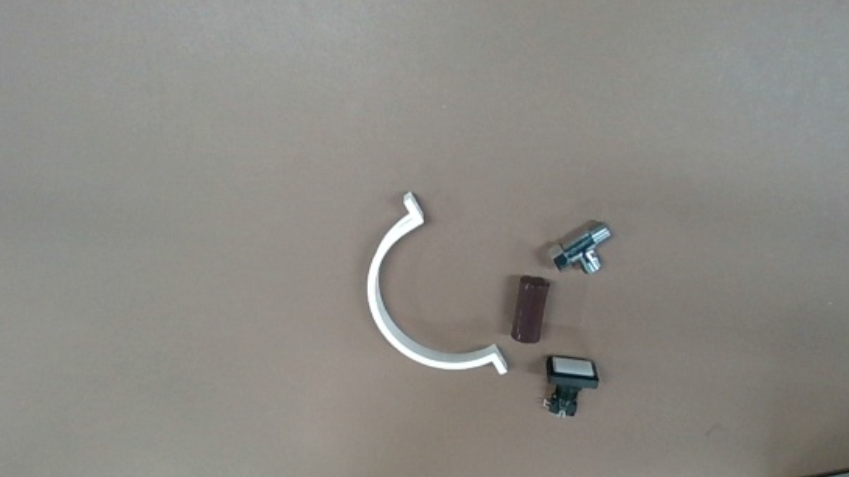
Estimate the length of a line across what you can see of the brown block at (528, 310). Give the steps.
True span ≈ 6.6 cm
Edges: (523, 342), (535, 277)
Apparent span = sqrt((535 - 523)^2 + (342 - 277)^2) = 66 px
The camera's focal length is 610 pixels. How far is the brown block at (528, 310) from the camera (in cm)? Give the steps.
Depth = focal length * true span / apparent span = 610 * 6.6 / 66 = 61.0 cm
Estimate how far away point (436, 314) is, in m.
0.610
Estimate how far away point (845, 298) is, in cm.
60.2
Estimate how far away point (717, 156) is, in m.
0.550
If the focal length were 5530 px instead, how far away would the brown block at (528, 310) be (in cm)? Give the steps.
Depth = focal length * true span / apparent span = 5530 * 6.6 / 66 = 553.0 cm
